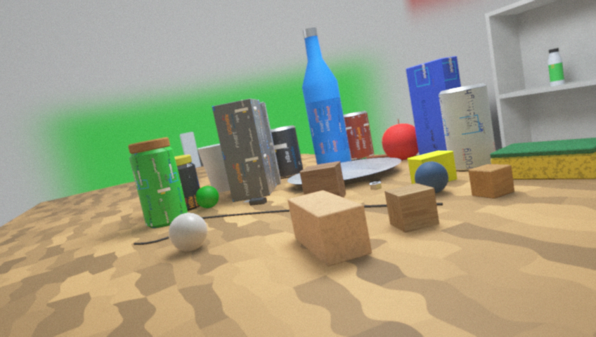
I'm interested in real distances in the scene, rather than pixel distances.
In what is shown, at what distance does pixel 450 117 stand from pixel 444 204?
190mm

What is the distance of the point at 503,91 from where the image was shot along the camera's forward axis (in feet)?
5.07

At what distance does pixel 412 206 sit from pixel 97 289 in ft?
1.02

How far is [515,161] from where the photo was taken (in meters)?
0.48

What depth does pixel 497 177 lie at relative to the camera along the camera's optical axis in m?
0.42

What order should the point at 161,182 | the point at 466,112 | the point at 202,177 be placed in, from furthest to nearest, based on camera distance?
the point at 202,177 > the point at 161,182 > the point at 466,112

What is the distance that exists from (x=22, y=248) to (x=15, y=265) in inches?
5.13

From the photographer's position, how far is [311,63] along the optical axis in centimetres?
83.3

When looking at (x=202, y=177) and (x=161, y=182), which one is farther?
(x=202, y=177)

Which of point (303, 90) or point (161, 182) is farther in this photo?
point (303, 90)

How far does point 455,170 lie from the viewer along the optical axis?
0.55 metres

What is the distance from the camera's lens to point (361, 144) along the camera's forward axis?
0.93m

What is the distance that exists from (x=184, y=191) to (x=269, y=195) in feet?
0.49

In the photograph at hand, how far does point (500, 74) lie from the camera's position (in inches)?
60.51

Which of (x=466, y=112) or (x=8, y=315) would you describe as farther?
(x=466, y=112)

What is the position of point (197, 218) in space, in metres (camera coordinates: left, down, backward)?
(0.113, 0.056, -0.447)

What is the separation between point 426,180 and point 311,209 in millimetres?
193

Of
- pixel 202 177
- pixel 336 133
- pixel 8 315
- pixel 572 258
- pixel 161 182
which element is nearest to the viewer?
pixel 572 258

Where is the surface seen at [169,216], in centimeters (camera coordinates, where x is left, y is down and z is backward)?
(19.5, 7.3, -61.0)

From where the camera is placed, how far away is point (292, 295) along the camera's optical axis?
0.29 m

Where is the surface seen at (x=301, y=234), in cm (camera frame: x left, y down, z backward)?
(-0.3, 6.5, -39.4)

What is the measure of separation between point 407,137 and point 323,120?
17.2 centimetres

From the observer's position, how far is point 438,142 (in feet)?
2.35
